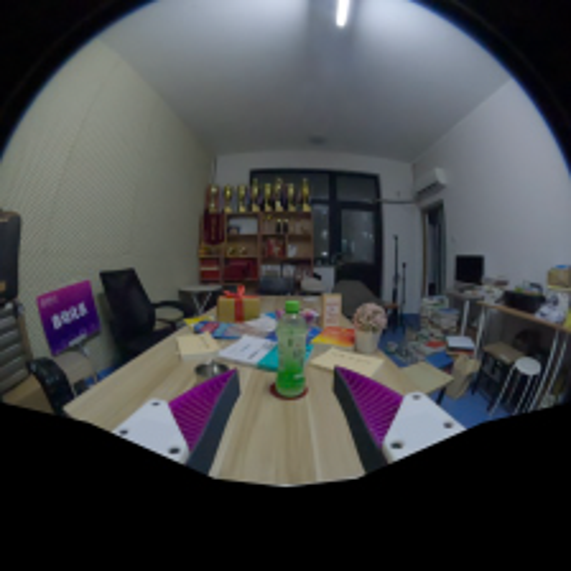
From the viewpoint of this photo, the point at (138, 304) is 151 centimetres away.
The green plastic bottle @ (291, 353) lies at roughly 42 centimetres from the camera.
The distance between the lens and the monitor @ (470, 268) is 199 centimetres.
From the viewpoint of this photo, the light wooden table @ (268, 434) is 32 centimetres away.
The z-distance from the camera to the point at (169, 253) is 252 centimetres.
